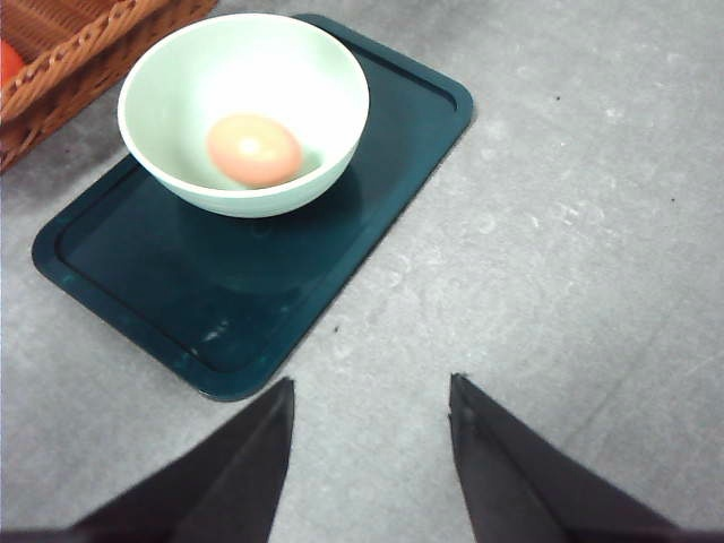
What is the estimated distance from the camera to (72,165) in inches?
12.99

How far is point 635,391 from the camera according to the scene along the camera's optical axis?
0.916ft

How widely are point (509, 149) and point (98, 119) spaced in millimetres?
280

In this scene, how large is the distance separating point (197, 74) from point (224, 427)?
0.270 m

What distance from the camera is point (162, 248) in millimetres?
303

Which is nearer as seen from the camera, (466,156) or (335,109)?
(335,109)

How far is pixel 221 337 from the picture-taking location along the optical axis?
11.02 inches

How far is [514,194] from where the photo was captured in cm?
33.5

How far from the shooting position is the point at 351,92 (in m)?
0.297

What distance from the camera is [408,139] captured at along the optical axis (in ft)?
1.140

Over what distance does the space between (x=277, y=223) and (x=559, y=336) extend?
179mm

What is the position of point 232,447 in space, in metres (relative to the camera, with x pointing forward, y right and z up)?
(0.089, -0.024, -0.031)

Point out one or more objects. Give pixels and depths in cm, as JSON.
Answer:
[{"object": "egg", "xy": [255, 149], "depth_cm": 28.4}]

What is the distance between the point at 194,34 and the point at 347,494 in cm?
26.8

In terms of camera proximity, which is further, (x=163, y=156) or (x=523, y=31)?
(x=523, y=31)

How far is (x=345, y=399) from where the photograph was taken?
0.270m

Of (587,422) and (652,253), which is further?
(652,253)

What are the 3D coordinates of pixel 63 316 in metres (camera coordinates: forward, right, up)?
(0.284, -0.170, -0.025)
